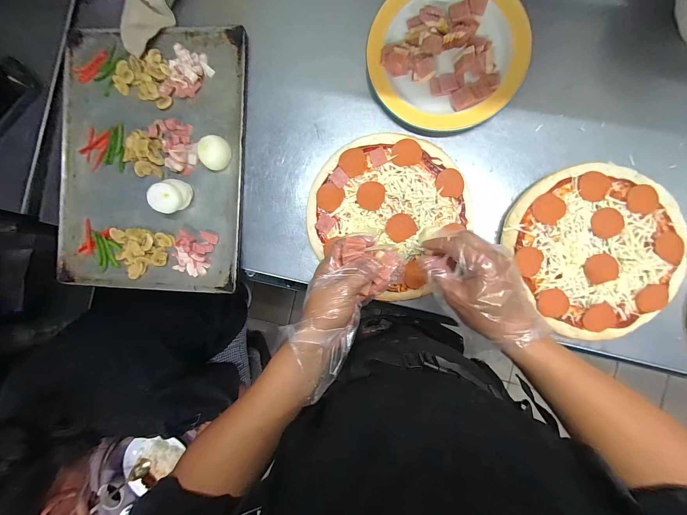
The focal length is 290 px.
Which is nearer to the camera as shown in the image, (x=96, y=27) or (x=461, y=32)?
(x=461, y=32)

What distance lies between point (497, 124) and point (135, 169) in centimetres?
62.4

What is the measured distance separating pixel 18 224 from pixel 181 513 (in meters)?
0.927

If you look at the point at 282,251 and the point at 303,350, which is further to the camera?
the point at 282,251

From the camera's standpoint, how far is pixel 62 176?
0.544 meters

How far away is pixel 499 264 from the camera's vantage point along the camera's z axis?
0.311 m

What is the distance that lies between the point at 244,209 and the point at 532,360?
18.08 inches

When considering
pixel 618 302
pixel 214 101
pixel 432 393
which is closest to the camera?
pixel 432 393

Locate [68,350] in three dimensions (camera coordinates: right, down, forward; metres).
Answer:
(-0.636, 0.215, 0.674)

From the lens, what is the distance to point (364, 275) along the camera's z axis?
0.344 m

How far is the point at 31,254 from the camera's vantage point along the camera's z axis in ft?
3.059

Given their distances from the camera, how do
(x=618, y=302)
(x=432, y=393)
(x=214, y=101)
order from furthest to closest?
(x=214, y=101), (x=618, y=302), (x=432, y=393)

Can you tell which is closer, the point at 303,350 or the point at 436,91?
the point at 303,350

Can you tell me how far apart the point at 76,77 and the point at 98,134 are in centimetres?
12.6

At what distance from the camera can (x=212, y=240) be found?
1.639 ft

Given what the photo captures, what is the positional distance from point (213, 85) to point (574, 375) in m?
0.656

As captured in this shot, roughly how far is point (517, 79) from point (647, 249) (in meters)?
0.321

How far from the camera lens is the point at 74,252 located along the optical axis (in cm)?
54.8

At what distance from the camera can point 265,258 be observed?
50.3cm

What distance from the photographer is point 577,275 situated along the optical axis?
1.452ft

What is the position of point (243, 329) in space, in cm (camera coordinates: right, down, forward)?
(-36.4, 26.2, 106.1)

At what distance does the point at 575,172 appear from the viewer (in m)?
0.435

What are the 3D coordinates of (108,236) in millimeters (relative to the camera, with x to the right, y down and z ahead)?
(-426, -39, 528)
